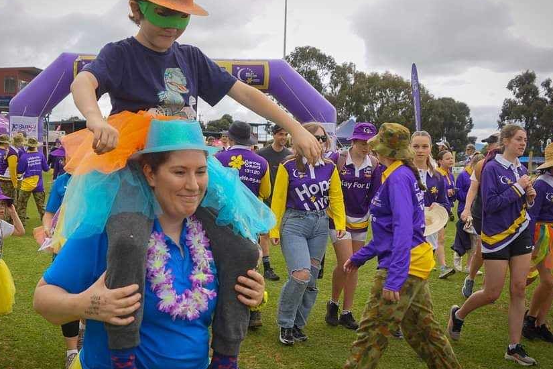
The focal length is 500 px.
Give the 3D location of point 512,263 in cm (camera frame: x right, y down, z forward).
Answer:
(225, 75, 490)

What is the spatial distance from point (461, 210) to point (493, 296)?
25.7 ft

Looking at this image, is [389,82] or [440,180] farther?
[389,82]

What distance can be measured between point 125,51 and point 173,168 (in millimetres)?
797

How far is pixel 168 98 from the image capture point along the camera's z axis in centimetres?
230

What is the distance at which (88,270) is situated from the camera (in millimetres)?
1786

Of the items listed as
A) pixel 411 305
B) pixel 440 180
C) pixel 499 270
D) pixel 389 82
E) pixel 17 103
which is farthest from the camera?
pixel 389 82

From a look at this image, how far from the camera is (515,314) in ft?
16.1

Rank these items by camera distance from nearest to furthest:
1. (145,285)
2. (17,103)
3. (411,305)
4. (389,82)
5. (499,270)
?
1. (145,285)
2. (411,305)
3. (499,270)
4. (17,103)
5. (389,82)

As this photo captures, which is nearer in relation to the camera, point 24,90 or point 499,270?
point 499,270

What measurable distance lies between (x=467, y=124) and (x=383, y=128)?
2502 inches

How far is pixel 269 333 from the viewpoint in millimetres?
5640

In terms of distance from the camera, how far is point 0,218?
5.02 meters

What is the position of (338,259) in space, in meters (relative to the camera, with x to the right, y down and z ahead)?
(0.72, 0.88, 5.93)

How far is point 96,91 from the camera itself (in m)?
2.15

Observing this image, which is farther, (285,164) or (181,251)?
(285,164)

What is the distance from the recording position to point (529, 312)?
581 centimetres

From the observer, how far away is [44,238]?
3952mm

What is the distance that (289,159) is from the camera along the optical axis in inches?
220

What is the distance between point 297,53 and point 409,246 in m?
50.4

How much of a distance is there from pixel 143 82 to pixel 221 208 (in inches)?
28.9

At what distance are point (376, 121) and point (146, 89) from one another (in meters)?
50.2

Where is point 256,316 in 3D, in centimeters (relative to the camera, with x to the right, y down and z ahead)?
(-24, 154, 584)
